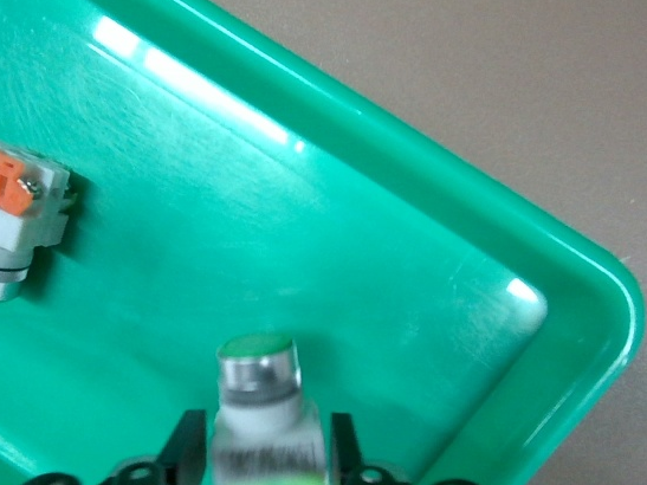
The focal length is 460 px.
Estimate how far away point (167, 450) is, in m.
0.13
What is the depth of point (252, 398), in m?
0.14
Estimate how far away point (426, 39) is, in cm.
17.2
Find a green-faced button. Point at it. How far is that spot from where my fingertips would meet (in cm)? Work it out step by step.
Where the fingertips would meet: at (267, 455), depth ≈ 16.4 cm
Green-faced button: at (260, 437), depth ≈ 13.9 cm
Forward = object depth − fingertip depth = 13.9 − 16.4 = -2.5 cm
Right of the fingertips ≈ 0.0 cm
Down from the fingertips ≈ -1.5 cm
Straight-line distance = √(forward² + right² + down²) = √((-2.5)² + 0.0² + (-1.5)²) = 2.9 cm
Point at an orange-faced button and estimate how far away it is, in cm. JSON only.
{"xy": [0, 215], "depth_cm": 17.4}
